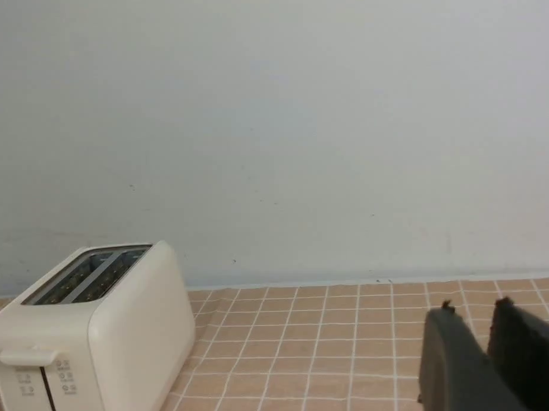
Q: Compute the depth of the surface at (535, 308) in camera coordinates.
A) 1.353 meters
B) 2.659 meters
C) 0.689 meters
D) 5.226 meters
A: C
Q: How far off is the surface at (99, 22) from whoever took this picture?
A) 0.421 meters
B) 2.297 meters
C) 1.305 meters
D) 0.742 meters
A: D
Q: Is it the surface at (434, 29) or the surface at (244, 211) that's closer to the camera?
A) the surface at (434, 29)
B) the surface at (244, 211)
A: A
